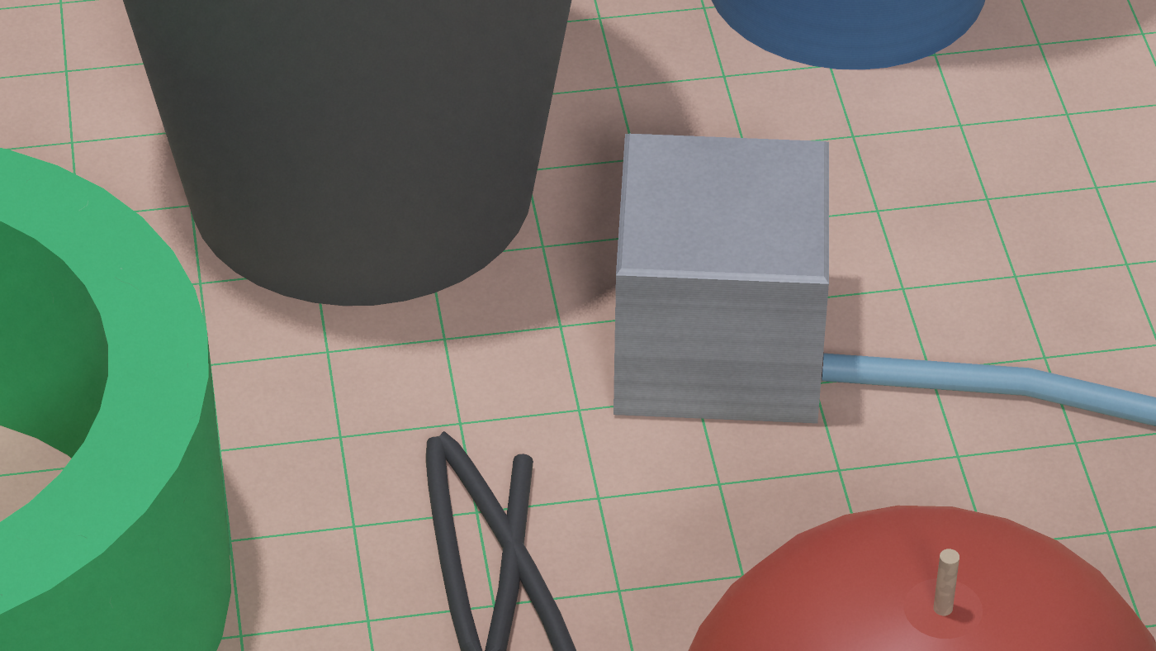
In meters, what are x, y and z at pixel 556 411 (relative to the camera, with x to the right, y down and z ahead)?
(-0.004, 0.014, 0.546)

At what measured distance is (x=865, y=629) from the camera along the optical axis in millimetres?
431

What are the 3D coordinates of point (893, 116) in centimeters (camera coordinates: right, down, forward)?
(5.6, -3.7, 59.8)

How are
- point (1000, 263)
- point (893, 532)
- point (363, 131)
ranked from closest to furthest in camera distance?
1. point (893, 532)
2. point (363, 131)
3. point (1000, 263)

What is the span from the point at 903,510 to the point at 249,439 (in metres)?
0.132

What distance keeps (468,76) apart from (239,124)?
1.48 inches

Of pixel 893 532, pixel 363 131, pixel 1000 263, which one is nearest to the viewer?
pixel 893 532

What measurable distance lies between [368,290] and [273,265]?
0.054 ft

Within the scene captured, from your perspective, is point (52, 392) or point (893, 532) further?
point (52, 392)

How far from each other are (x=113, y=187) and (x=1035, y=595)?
8.39 inches

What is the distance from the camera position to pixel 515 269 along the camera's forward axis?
1.870 feet

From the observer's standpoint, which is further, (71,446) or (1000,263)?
(1000,263)

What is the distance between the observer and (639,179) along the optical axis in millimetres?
537

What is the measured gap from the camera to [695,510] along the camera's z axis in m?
0.531

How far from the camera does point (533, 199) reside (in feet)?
1.911

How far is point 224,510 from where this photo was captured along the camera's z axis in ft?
1.678

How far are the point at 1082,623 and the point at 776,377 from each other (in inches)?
4.38

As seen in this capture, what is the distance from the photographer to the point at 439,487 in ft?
1.739

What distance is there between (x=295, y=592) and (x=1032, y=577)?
131 mm

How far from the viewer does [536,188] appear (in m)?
0.584

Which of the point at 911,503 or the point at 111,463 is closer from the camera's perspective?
the point at 111,463

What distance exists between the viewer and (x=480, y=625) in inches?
20.24

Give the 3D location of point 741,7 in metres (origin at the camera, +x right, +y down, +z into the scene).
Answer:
(0.030, -0.058, 0.608)
